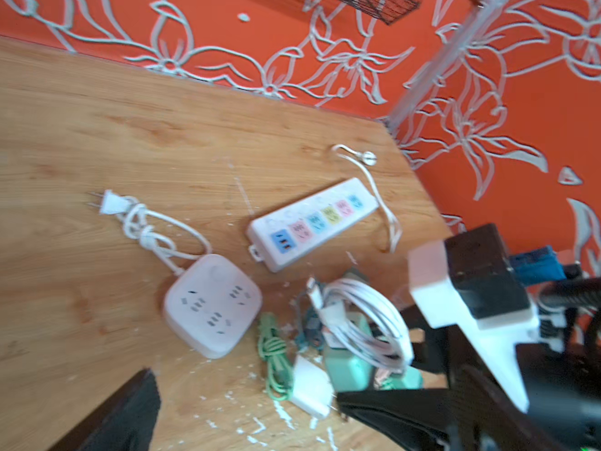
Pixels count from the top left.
Tool tip moves 43 centimeters along its heading. Still short of the square white socket block seen at (214,298) afterwards? Answer: No.
How far ahead of the fingertips, along the gripper's axis, is the white power strip seen at (296,228)? Roughly is fine. Reply in plain English. Answer: Along where the gripper points, the separation between its tips and the white power strip seen at (296,228) is 38 centimeters.
The square white socket block seen at (214,298), left or right of the fingertips, and how much? Roughly is fine. Reply in plain English. Answer: To line the gripper up with the square white socket block seen at (214,298), it needs to move 11 centimeters to the left.
